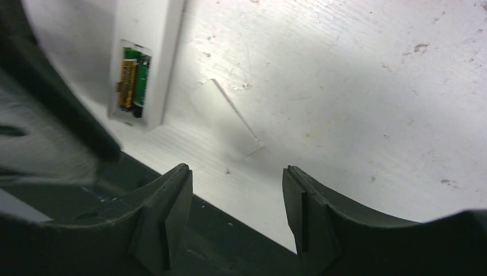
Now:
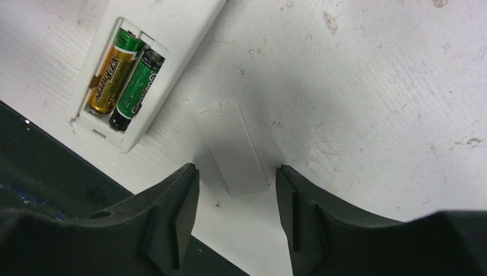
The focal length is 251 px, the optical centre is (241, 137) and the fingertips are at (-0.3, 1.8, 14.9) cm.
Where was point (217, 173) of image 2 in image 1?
[220, 143]
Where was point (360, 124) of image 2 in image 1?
[309, 65]
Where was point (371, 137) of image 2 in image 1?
[324, 74]
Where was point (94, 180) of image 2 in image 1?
[139, 173]
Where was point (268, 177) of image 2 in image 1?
[256, 134]
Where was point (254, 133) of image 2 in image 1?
[232, 98]
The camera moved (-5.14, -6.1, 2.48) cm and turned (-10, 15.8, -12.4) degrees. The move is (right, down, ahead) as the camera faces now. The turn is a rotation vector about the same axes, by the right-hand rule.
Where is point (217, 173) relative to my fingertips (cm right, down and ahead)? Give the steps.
Match in image 1: (220, 143)
Lens distortion: small
Corrected for the turn = (220, 143) rotated by (10, -15.8, 12.4) degrees = (150, 85)
Parallax in y = 85 - 173 = -88 px
Pixels from centre = 85 - 137 = -52 px
Depth = (focal length * move down - pixels from centre * move ahead) / parallax = (251 * (-6.1) - (-52) * 2.48) / (-88) = (-1531.1 - (-128.96)) / (-88) = -1402.14 / (-88) = 15.9 cm
Right of the camera = (x - centre x) * depth / focal length = (217 - 241) * 15.9 / 251 = -1.5 cm
Down from the camera = (y - centre y) * depth / focal length = (173 - 137) * 15.9 / 251 = 2.3 cm
From the fingertips = (right, down, depth) - fingertips = (-1.5, 2.3, 15.9) - (-0.3, 1.8, 14.9) = (-1.2, 0.5, 1.0) cm
Would the fingertips close on that exact spot? maybe
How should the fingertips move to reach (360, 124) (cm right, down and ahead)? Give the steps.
Match in image 1: (309, 65)
Lens distortion: small
Corrected for the turn = (309, 65) rotated by (10, -15.8, 12.4) degrees = (259, 29)
Parallax in x = 259 - 360 = -101 px
Pixels from centre = 259 - 241 = 18 px
Depth = (focal length * move right - pixels from centre * move ahead) / parallax = (251 * (-5.14) - 18 * 2.48) / (-101) = (-1290.14 - 44.64) / (-101) = -1334.78 / (-101) = 13.2 cm
Right of the camera = (x - centre x) * depth / focal length = (360 - 241) * 13.2 / 251 = 6.3 cm
Down from the camera = (y - centre y) * depth / focal length = (124 - 137) * 13.2 / 251 = -0.7 cm
From the fingertips = (right, down, depth) - fingertips = (6.3, -0.7, 13.2) - (-0.3, 1.8, 14.9) = (6.6, -2.5, -1.7) cm
Would the fingertips close on that exact spot? no
